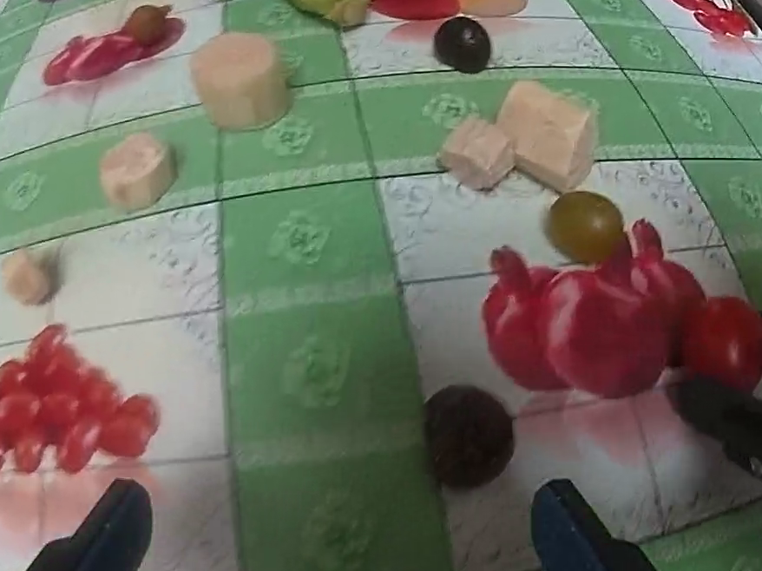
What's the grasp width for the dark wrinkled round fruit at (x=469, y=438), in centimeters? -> 2.5
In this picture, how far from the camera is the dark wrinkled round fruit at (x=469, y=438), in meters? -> 0.133
